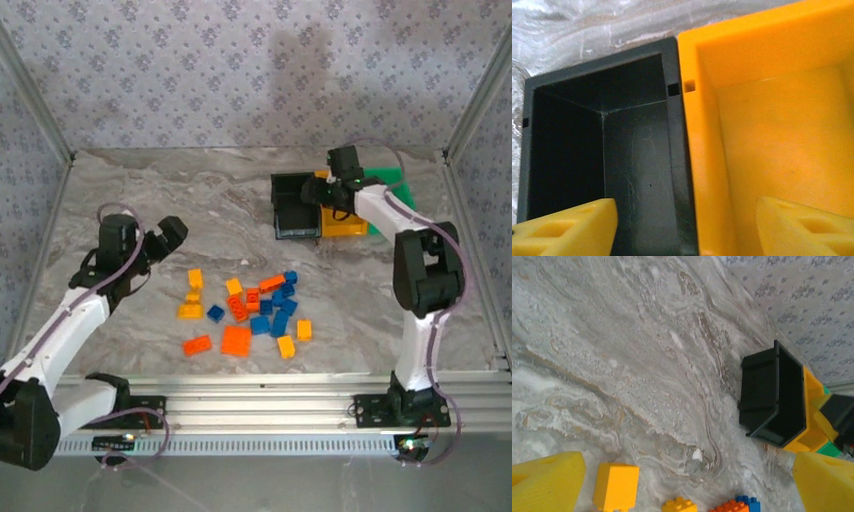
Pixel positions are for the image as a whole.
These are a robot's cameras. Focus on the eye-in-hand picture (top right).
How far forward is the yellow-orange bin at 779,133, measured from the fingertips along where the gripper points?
81 millimetres
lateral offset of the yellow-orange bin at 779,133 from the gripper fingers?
right by 77 millimetres
